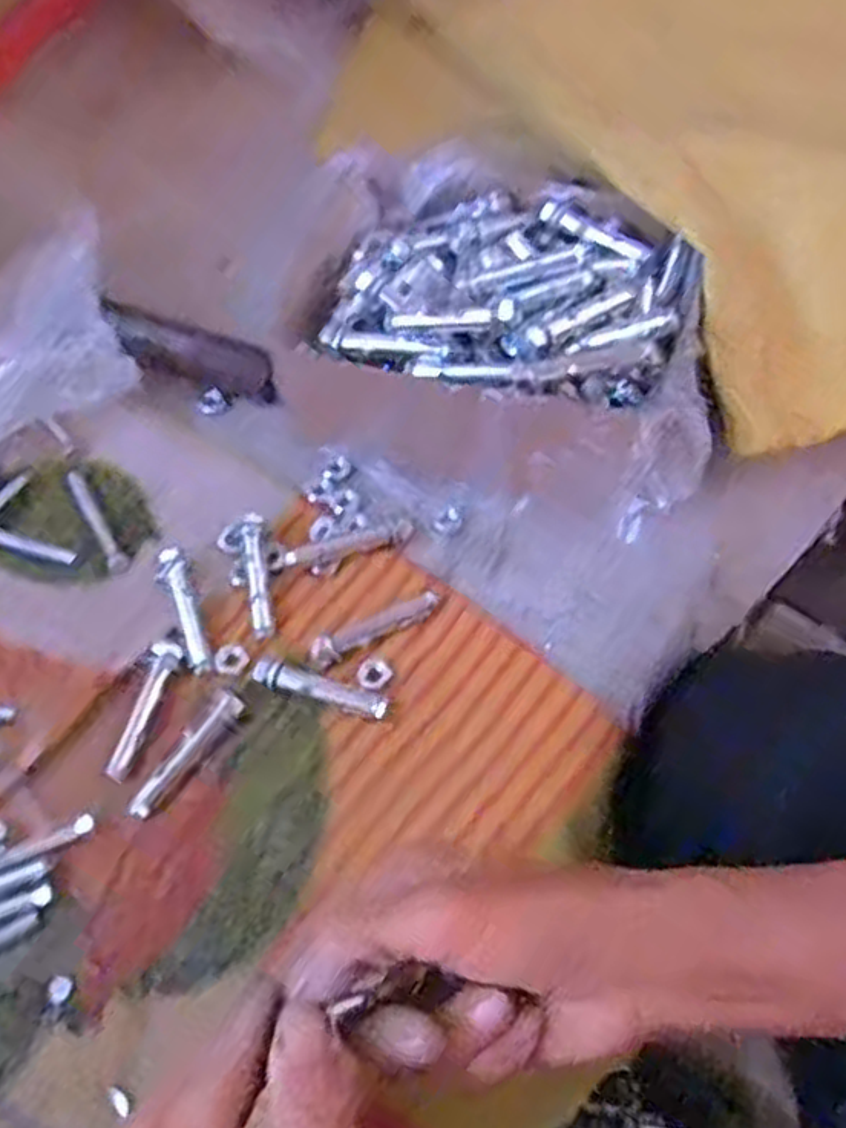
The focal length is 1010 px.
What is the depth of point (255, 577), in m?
0.436
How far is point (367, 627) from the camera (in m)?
0.430
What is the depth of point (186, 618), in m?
0.428
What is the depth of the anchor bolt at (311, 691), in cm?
41.7
